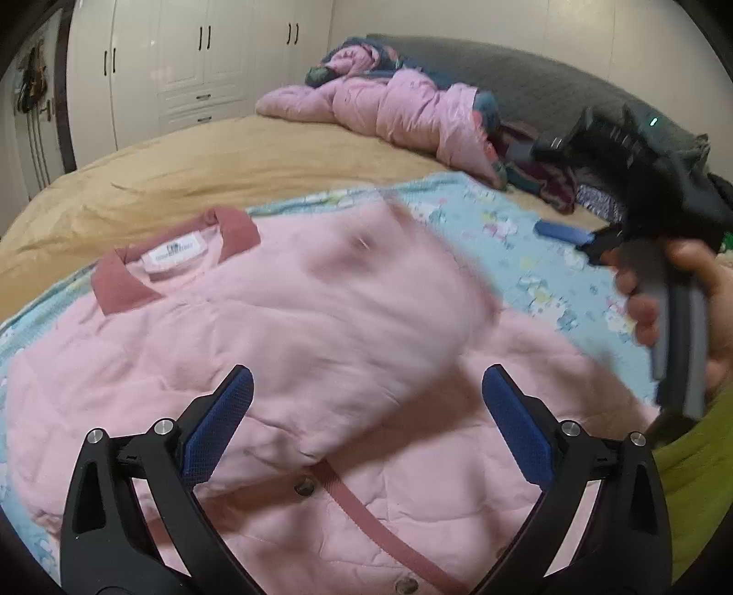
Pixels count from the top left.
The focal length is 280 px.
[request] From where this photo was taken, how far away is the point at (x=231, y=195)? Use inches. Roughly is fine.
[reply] 18 inches
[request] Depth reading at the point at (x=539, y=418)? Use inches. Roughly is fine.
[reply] 3 inches
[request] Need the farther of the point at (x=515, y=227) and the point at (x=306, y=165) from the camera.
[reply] the point at (x=306, y=165)
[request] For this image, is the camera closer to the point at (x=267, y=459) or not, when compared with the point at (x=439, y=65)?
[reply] yes
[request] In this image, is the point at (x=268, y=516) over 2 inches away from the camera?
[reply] yes
